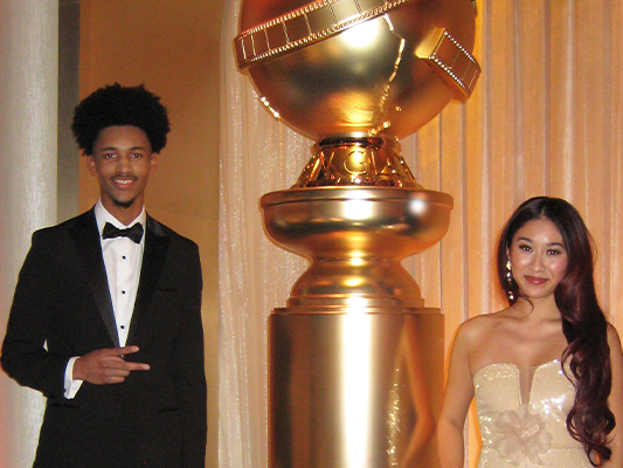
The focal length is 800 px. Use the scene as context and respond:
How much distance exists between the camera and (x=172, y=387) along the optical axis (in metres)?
2.24

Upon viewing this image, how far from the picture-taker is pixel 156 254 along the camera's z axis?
2.28 metres

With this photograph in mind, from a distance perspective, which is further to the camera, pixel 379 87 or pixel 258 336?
pixel 258 336

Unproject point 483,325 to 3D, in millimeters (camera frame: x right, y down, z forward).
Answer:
(497, 265, 2323)

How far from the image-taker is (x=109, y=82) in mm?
3228

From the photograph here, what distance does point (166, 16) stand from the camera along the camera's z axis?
3.24 m

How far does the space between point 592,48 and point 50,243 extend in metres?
1.86

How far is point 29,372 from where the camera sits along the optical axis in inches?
82.1

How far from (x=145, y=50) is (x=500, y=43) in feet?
4.59

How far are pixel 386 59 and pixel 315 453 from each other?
3.45 ft

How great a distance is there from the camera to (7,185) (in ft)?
9.73

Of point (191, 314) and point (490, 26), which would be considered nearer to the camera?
point (191, 314)

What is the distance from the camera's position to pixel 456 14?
84.7 inches

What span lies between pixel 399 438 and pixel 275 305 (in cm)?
101

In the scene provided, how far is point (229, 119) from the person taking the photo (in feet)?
10.2

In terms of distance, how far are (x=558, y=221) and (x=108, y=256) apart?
4.13ft

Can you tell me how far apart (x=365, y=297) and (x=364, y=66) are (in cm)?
61

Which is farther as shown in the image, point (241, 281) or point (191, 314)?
point (241, 281)

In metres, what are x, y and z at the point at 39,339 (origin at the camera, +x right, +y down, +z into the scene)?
(-0.74, 0.29, 2.17)

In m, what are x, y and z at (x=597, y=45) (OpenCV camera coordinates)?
(0.96, -0.63, 2.70)

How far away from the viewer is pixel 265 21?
2103mm
